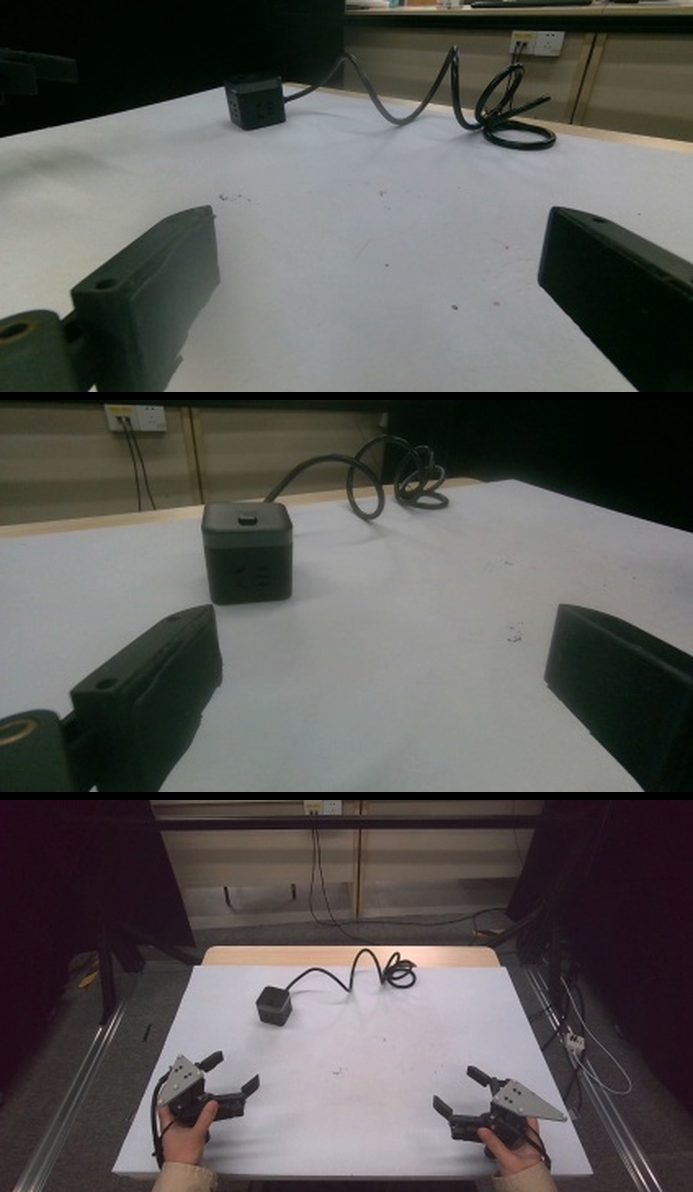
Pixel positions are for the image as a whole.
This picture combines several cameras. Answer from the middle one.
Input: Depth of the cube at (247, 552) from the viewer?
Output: Estimated at 23.8 cm.
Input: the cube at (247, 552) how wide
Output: Around 5.7 cm, I'd say.
